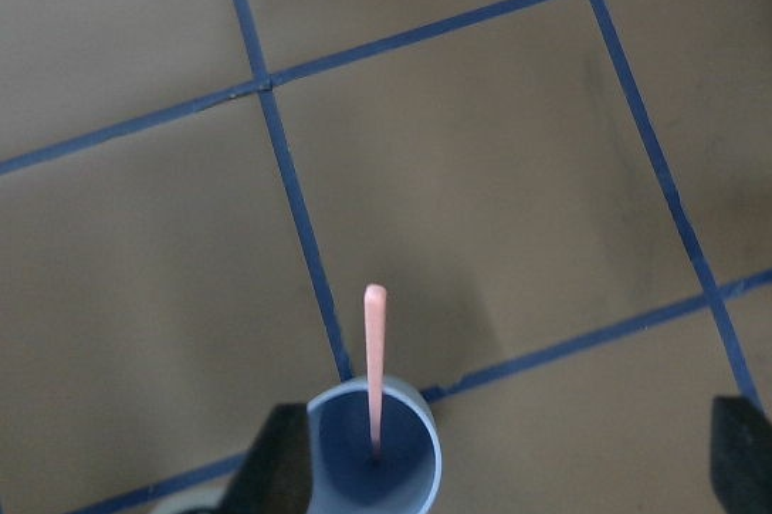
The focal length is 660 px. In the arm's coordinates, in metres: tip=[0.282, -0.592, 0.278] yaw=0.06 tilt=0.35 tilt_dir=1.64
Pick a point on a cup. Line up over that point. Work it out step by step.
Cup: pixel (355, 484)
Spot straight below the gripper: (480, 367)
Offset right in the image ≈ -0.076 m
Offset up in the image ≈ -0.064 m
Image right, in the arm's axes = (cos(yaw), sin(yaw)) = (cos(0.06), sin(0.06)) = (0.998, 0.060)
Image up, in the arm's axes = (-sin(yaw), cos(yaw)) = (-0.060, 0.998)
Move = offset right · image right + offset up · image up = -0.076 · (0.998, 0.060) + (-0.064) · (-0.060, 0.998) = (-0.072, -0.068) m
New position = tip + move = (0.282, -0.592) + (-0.072, -0.068) = (0.210, -0.660) m
Length of the move = √((-0.072)² + (-0.068)²) = 0.099 m
Lined up to begin with (within 0.02 m)? 0.099 ≥ 0.02, so no
